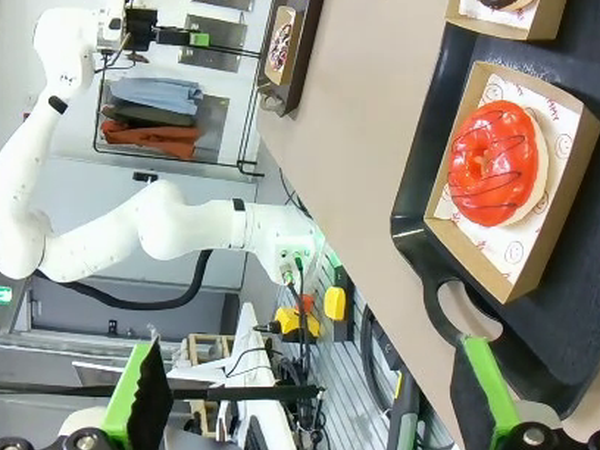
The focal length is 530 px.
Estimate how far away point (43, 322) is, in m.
4.75
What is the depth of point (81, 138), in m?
4.32
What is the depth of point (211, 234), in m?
1.13
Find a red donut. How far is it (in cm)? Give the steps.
Position in the image: (494, 162)
Opposite edges: (487, 227), (508, 102)
Size in pixels = sqrt((508 - 487)**2 + (227 - 102)**2) = 127 px
True size ~ 9.0 cm
Distance = focal length * true size / size in pixels = 530 * 9.0 / 127 = 37.6 cm
